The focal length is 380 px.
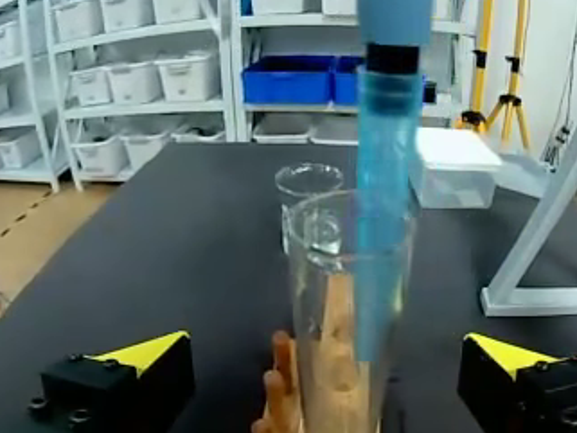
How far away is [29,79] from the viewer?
185.8 centimetres

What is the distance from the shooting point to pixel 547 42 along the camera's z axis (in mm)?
1742

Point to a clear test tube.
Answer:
(331,327)

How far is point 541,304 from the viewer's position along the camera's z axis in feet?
0.915

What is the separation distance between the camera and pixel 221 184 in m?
0.541

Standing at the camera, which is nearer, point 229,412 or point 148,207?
point 229,412

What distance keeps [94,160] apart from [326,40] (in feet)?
5.157

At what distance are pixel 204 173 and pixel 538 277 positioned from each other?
0.479 meters

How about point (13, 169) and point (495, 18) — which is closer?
point (495, 18)

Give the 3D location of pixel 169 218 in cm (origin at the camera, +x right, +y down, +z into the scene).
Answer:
(-15.1, 0.3, 46.6)

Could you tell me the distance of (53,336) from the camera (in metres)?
0.295

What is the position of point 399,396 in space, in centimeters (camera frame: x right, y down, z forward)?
(7.6, 12.9, 24.0)

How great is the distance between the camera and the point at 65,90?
87.90 inches

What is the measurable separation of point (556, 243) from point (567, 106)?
2240mm

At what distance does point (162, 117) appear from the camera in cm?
227.4

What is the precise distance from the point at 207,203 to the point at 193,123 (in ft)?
6.120

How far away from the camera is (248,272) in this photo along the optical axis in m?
0.372

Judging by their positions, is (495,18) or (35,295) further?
(495,18)
